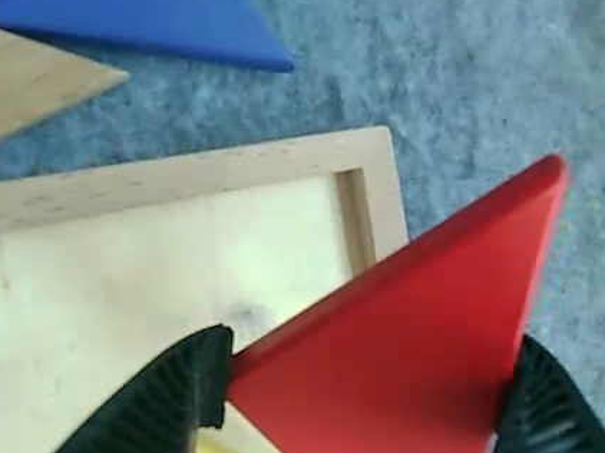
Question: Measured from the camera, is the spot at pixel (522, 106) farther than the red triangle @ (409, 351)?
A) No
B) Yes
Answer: B)

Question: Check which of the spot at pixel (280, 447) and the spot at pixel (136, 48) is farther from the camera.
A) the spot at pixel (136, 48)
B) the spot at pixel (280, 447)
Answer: A)

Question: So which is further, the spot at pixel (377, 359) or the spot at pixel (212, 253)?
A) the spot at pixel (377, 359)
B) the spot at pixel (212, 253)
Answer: B)

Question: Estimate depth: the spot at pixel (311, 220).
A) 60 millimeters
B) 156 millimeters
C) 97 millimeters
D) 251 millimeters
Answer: B)

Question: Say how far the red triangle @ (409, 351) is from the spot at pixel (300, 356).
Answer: 17 millimeters.

